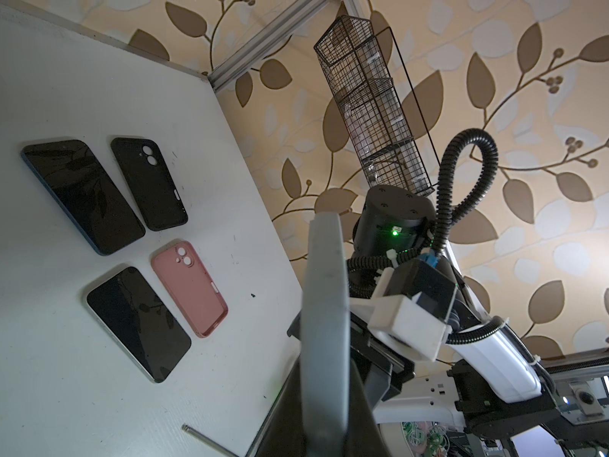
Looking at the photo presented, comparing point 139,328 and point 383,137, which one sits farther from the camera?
point 383,137

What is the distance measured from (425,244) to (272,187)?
60.3cm

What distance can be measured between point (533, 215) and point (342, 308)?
0.72m

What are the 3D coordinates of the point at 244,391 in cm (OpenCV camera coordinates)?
(-10.5, 27.6, 47.2)

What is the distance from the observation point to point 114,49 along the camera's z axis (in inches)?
19.38

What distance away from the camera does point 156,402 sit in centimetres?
35.5

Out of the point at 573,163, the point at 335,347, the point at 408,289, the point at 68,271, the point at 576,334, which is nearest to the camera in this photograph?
the point at 335,347

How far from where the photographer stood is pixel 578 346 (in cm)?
56.9

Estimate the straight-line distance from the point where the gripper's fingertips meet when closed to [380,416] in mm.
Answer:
454

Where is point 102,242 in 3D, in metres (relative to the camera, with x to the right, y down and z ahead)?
(-0.268, 0.018, 0.364)

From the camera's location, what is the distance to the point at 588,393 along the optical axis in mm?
550

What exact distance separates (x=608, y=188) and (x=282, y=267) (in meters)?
0.76

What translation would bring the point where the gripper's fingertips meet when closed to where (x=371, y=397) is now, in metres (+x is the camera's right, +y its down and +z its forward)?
(0.047, 0.074, 0.104)

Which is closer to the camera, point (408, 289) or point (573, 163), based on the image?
point (408, 289)

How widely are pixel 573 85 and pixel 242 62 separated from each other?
772 mm

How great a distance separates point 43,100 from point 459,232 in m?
0.80

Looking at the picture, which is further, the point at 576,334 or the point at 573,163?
the point at 576,334

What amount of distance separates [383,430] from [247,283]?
2.044 feet

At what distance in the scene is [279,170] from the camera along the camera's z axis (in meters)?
0.77

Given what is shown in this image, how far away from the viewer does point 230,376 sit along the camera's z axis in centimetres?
45.9

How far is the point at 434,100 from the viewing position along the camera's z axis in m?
0.58

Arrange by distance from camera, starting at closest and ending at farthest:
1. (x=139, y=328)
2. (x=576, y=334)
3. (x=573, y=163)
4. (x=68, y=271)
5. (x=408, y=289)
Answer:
(x=408, y=289) < (x=68, y=271) < (x=139, y=328) < (x=573, y=163) < (x=576, y=334)

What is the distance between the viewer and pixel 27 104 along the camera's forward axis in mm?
355

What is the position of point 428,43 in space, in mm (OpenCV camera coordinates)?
(284, -395, 559)

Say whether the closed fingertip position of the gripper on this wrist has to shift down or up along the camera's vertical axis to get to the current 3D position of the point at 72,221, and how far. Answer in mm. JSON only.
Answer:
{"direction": "up", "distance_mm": 59}

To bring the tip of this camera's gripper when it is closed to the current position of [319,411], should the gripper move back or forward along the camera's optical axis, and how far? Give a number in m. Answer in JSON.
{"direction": "back", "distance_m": 0.037}

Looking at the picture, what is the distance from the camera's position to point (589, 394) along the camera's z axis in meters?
0.55
